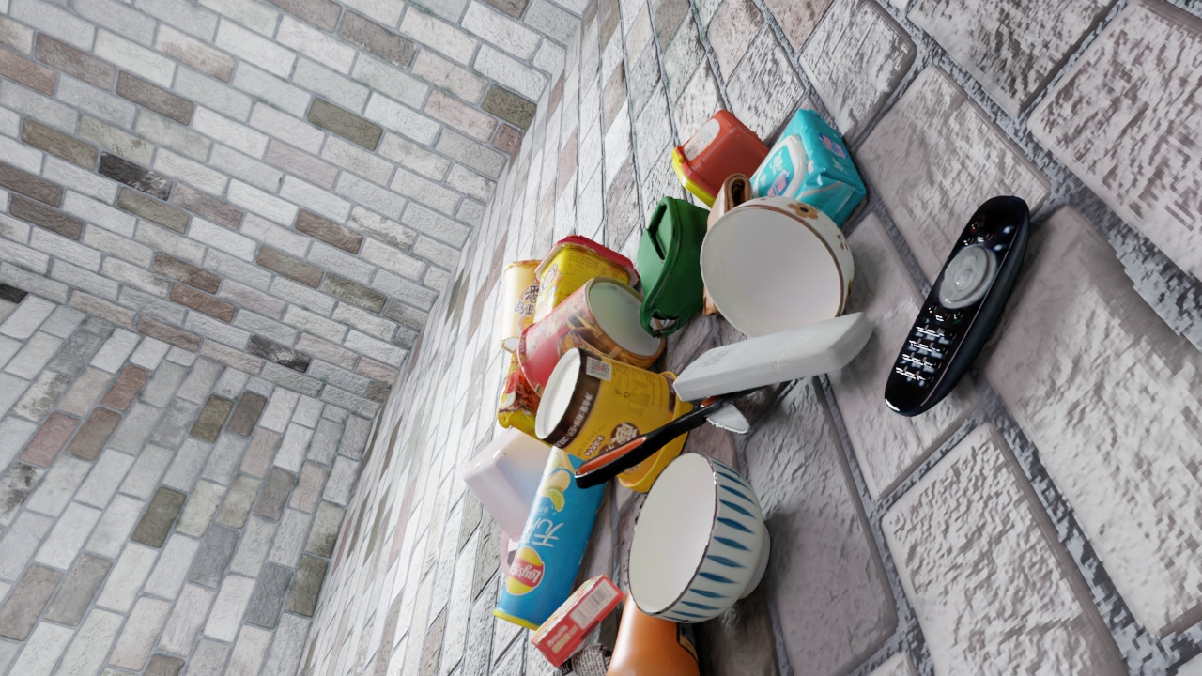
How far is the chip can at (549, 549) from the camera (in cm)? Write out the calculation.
Edges: (581, 461), (522, 627)
Real size across the line of sight ≈ 18.1 cm
Apparent size = sqrt((581 - 522)^2 + (627 - 461)^2) = 176 px
Focal length ≈ 860 px
Depth = focal length * real size / apparent size = 860 * 18.1 / 176 = 88.4 cm
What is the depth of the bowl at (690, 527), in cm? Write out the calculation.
Edges: (695, 452), (695, 623)
Real size across the line of sight ≈ 11.9 cm
Apparent size = 623 - 452 = 171 px
Depth = focal length * real size / apparent size = 860 * 11.9 / 171 = 59.8 cm
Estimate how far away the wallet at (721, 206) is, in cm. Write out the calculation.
Edges: (744, 175), (703, 313)
Real size across the line of sight ≈ 12.7 cm
Apparent size = sqrt((744 - 703)^2 + (313 - 175)^2) = 144 px
Depth = focal length * real size / apparent size = 860 * 12.7 / 144 = 75.8 cm
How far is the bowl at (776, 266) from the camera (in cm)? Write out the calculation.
Edges: (700, 266), (854, 266)
Real size across the line of sight ≈ 11.4 cm
Apparent size = 854 - 700 = 154 px
Depth = focal length * real size / apparent size = 860 * 11.4 / 154 = 63.7 cm
